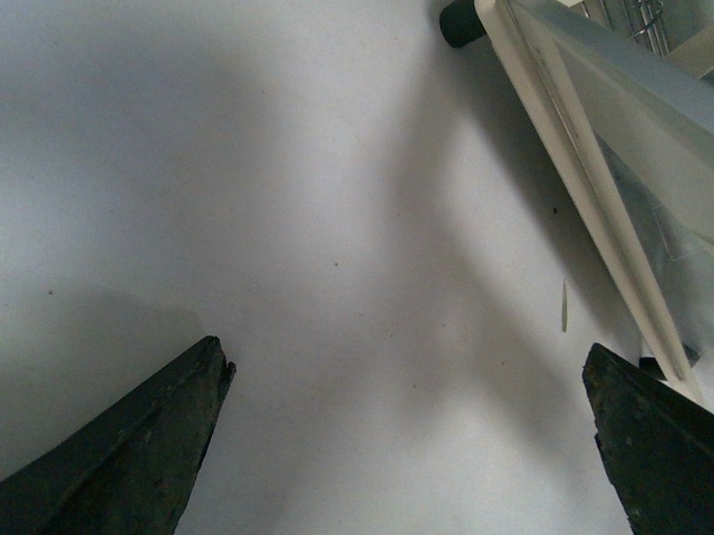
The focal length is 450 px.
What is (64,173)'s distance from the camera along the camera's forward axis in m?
0.09

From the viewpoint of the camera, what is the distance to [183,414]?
0.08 m

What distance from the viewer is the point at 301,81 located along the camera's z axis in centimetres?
13.4

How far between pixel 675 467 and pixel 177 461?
8.5cm

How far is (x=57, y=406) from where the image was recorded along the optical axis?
0.266ft

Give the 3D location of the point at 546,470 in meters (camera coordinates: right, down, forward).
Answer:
(0.095, 0.098, 0.220)

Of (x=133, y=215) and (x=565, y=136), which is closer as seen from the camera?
(x=133, y=215)

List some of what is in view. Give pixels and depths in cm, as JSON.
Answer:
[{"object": "counter", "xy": [280, 223], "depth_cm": 12.1}]

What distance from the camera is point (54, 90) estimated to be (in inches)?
3.36

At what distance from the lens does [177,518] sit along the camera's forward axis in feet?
0.27

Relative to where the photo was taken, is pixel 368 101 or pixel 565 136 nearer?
pixel 368 101

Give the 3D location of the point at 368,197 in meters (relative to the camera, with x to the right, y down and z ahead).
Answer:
(0.004, -0.025, 0.148)

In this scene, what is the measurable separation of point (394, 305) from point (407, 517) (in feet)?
0.23

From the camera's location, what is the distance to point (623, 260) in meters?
0.23

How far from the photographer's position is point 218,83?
0.366 ft

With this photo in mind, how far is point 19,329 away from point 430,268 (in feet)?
0.41

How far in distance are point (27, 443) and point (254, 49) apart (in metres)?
0.11

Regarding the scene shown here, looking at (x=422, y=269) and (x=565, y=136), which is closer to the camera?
(x=422, y=269)
